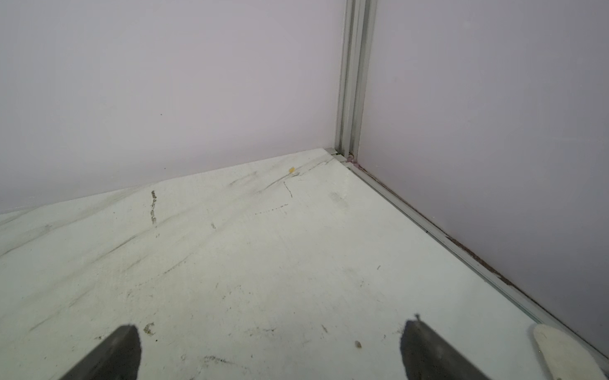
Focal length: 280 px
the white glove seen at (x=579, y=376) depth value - 8.2 inches
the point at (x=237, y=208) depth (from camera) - 13.3 inches
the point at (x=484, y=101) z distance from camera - 12.4 inches
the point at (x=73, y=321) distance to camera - 8.2 inches
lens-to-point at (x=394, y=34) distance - 15.5 inches
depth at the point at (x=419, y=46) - 14.4 inches
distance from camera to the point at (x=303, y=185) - 15.2 inches
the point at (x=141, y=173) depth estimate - 15.3 inches
